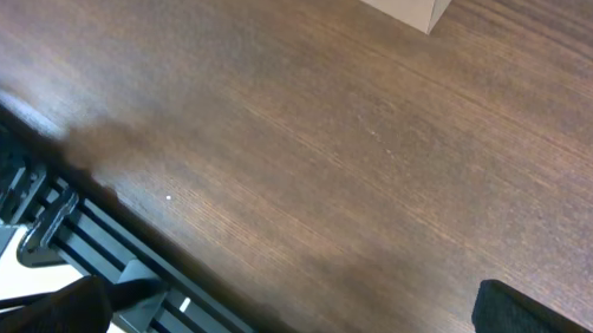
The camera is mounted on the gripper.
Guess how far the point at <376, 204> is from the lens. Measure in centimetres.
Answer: 32.1 cm.
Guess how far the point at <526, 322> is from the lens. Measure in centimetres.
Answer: 7.5 cm.
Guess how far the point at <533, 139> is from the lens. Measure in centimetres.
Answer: 30.1 cm.
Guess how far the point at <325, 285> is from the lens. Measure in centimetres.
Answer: 32.2 cm.
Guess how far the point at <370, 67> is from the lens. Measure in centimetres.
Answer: 33.8 cm.
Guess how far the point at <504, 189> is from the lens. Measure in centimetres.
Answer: 30.1 cm.
